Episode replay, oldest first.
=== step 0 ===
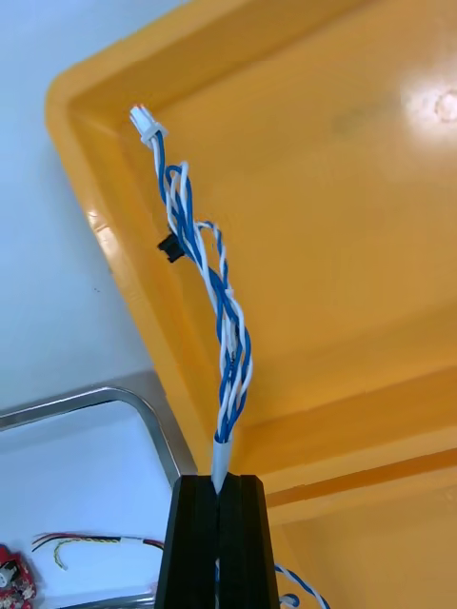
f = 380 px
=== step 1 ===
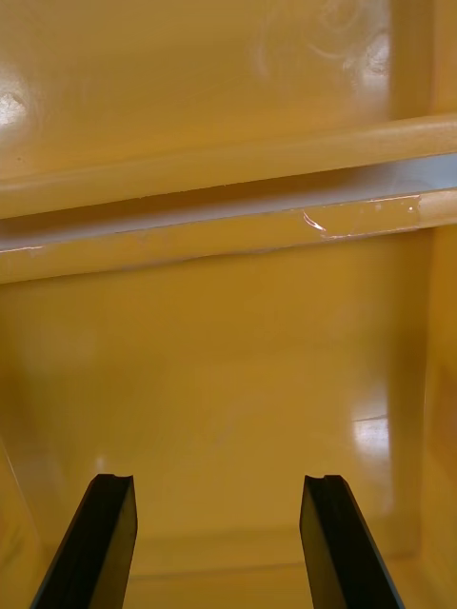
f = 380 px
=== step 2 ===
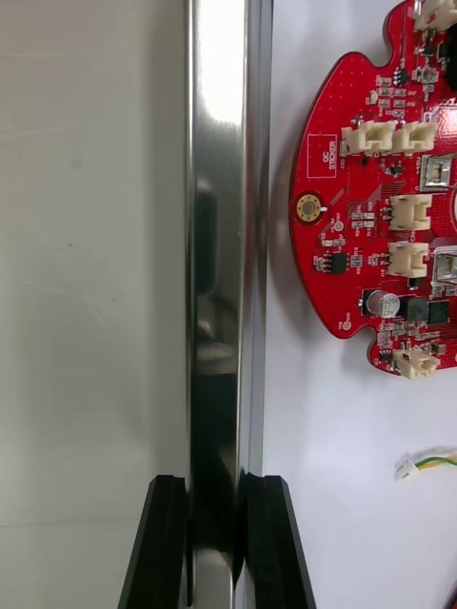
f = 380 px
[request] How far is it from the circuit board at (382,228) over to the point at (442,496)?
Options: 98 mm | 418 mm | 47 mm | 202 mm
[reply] 98 mm
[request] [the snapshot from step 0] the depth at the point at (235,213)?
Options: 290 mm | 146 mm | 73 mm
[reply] 290 mm
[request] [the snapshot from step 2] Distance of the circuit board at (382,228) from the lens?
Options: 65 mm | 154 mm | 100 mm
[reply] 100 mm
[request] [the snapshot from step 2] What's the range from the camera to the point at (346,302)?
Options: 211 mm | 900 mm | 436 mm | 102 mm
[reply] 102 mm
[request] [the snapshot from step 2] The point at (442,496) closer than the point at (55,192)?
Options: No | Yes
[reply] No
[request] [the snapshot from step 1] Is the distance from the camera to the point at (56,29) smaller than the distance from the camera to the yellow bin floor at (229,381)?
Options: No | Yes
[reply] Yes
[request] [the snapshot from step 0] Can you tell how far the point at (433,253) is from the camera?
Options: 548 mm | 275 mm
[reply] 275 mm
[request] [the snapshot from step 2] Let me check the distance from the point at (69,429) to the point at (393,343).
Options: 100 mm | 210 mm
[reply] 100 mm
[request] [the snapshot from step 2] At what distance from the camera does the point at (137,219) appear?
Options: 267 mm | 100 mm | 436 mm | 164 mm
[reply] 100 mm
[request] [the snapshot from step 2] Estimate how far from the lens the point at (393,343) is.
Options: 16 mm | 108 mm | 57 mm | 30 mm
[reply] 108 mm
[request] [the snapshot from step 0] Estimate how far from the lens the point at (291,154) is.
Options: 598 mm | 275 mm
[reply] 275 mm
